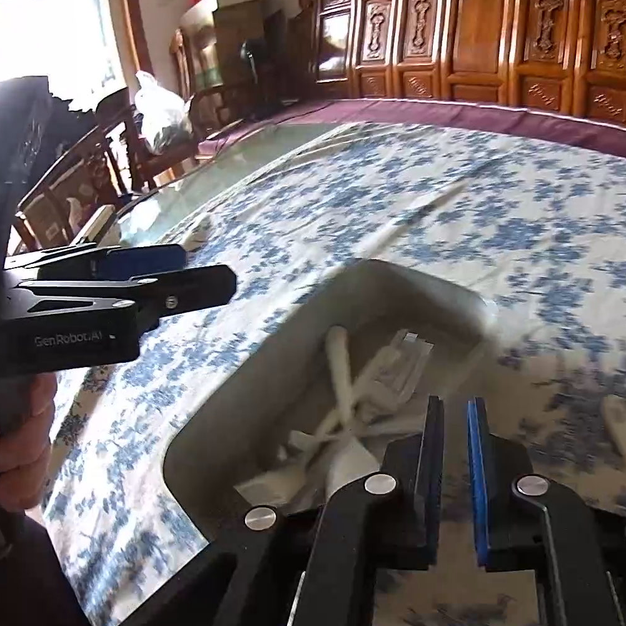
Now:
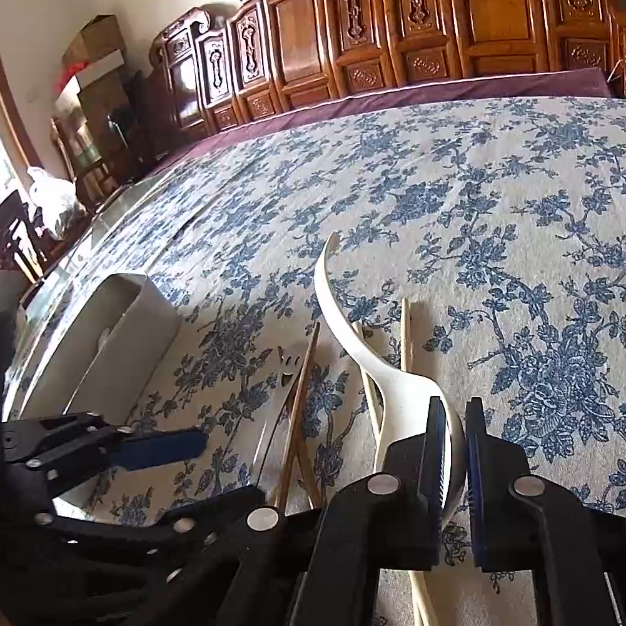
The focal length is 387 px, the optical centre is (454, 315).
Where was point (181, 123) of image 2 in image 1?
[319, 75]
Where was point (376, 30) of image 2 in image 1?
[566, 52]
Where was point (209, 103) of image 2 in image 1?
[358, 64]
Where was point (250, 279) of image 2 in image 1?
[591, 338]
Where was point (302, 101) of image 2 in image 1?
[467, 95]
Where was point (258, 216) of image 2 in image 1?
[550, 246]
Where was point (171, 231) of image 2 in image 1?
[392, 209]
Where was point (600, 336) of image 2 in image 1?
out of view
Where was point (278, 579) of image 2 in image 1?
on the gripper
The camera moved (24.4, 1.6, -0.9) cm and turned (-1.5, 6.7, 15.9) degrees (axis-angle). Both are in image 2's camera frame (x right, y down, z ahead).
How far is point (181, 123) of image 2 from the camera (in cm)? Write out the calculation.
Match in image 1: (319, 75)
Lens distortion: too large to triangulate
Depth by eye ≈ 132.8 cm
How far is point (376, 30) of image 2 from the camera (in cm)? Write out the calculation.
Match in image 1: (566, 52)
Lens distortion: too large to triangulate
Depth by eye ≈ 96.6 cm
